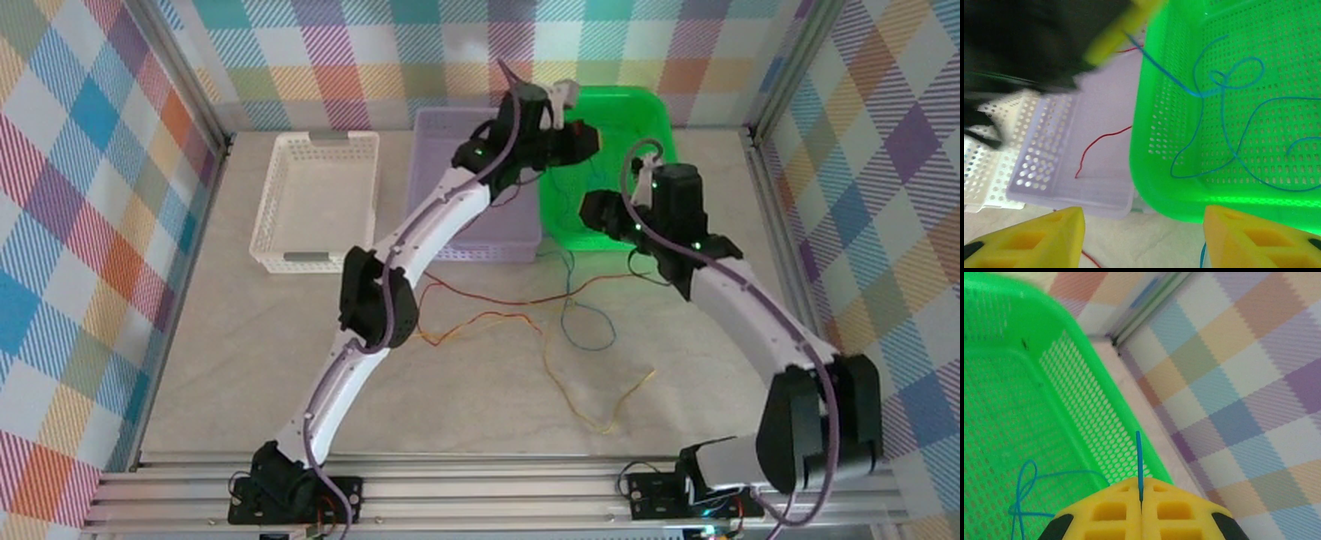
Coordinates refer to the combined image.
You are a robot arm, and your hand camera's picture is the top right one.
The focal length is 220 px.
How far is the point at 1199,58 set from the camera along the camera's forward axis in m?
0.35

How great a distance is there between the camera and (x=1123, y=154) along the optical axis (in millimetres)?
362

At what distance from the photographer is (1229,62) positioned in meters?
0.32

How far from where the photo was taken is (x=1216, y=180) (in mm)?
269

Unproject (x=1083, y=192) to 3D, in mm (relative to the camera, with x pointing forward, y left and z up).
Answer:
(378, 98, -99)

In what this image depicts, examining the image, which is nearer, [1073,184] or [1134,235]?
[1134,235]

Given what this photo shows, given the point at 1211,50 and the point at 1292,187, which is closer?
the point at 1292,187

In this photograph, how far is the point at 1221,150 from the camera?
10.93 inches

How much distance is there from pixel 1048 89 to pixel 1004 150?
1.231 ft

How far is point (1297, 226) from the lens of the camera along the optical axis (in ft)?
0.45

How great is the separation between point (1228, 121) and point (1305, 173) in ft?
0.33

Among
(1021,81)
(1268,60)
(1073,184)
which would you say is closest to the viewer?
(1021,81)

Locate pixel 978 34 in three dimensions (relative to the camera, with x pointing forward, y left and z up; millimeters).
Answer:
(83, 62, 38)

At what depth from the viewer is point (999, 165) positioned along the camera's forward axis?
41.0 cm

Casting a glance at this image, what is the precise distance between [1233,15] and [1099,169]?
1.104 ft

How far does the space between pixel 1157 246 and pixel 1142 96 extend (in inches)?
7.50

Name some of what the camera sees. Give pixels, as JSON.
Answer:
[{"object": "red strand", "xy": [1098, 139]}]

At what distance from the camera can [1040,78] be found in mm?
101
